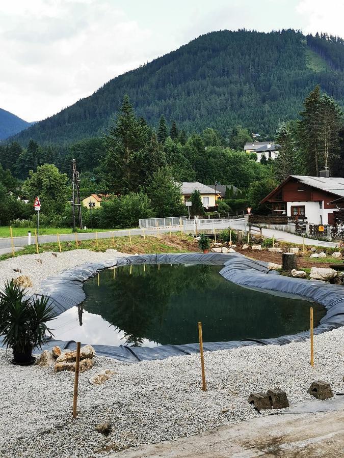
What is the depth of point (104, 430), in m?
6.766
